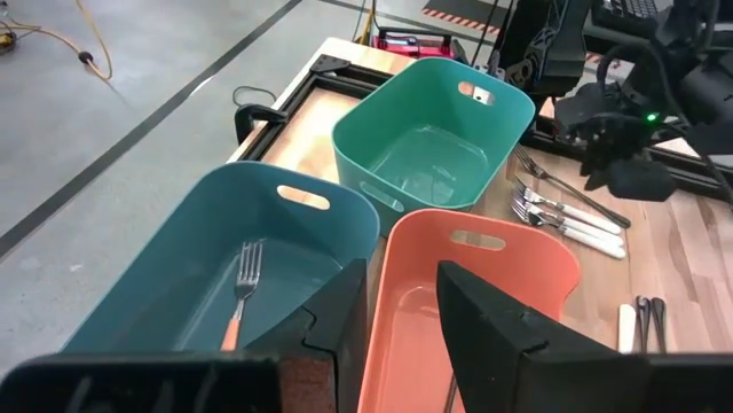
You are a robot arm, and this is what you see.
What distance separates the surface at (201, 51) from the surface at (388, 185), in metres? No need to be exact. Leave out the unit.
2.32
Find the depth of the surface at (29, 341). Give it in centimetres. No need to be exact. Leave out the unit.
112
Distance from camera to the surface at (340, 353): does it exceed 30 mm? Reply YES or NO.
YES
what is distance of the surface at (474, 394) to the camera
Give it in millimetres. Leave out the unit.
78
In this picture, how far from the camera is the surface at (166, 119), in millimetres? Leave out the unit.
1816
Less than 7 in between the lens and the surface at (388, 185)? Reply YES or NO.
NO
